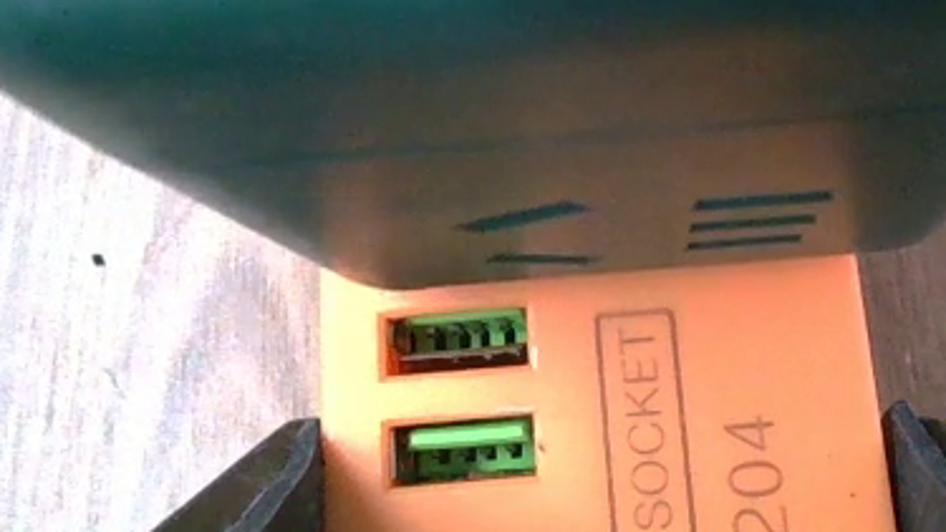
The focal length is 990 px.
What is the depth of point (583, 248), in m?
0.070
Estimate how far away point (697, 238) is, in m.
0.071
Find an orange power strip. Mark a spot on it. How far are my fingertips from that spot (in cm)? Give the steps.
Where the fingertips would meet: at (617, 479), depth: about 9.6 cm
Orange power strip: at (611, 513), depth: about 8.2 cm
Forward = object depth - fingertip depth = 8.2 - 9.6 = -1.4 cm
Right of the fingertips: about -0.1 cm
Down from the fingertips: about -0.2 cm
Distance = sqrt(forward^2 + right^2 + down^2) = sqrt((-1.4)^2 + (-0.1)^2 + (-0.2)^2) = 1.4 cm
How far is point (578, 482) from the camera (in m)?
0.083
